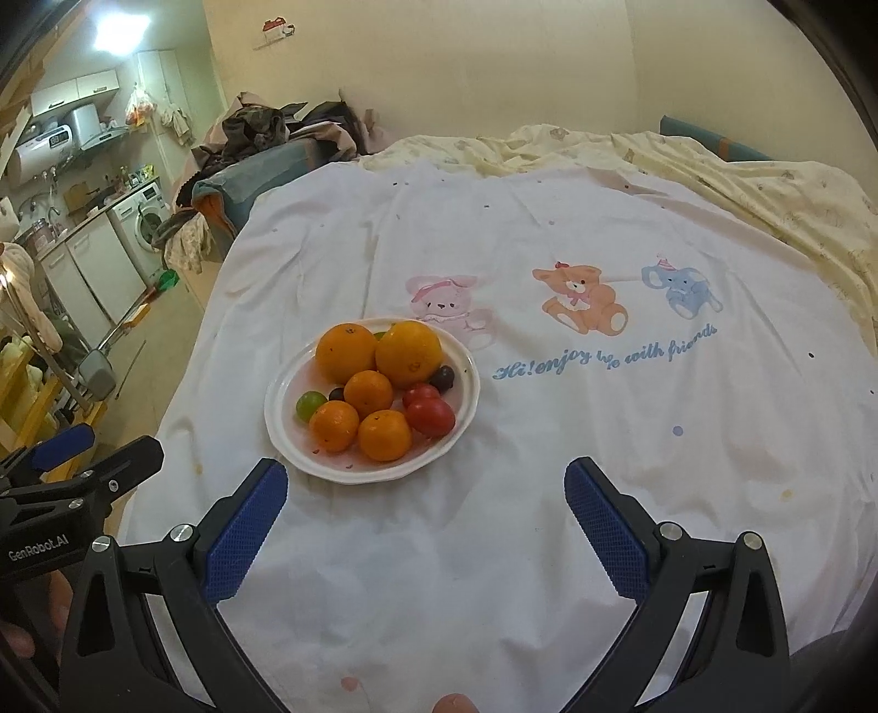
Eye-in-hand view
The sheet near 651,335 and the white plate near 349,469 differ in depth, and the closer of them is the white plate.
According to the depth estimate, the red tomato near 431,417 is 10 in from the camera.
